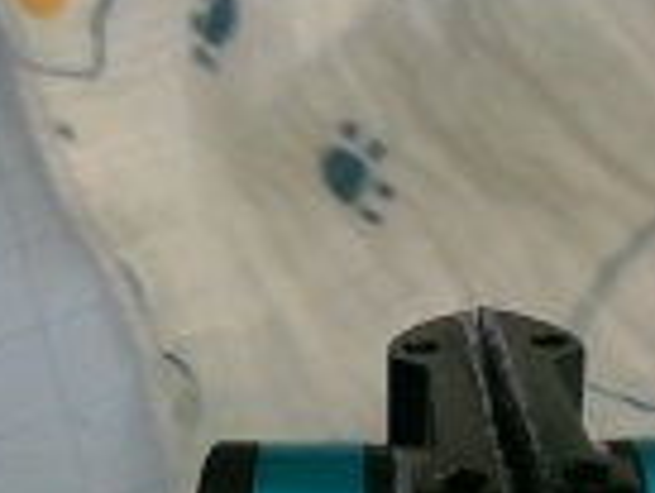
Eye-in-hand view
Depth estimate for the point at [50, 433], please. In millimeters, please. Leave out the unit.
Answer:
175
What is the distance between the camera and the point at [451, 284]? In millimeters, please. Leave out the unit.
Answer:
184
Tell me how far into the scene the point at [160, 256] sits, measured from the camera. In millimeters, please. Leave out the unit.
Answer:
195
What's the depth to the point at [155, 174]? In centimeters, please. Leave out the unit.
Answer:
20.7
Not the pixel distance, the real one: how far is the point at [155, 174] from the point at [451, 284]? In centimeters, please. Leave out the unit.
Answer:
6.4
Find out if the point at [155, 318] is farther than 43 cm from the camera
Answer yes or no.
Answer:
No.
